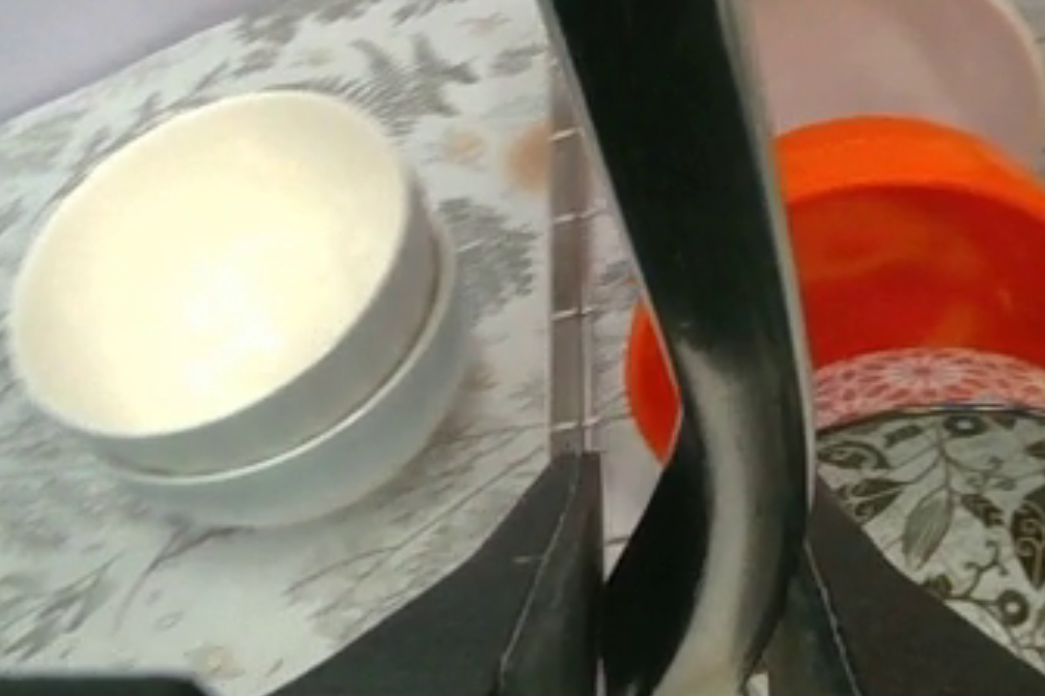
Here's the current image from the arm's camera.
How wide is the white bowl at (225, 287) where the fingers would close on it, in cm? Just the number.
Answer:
11.4
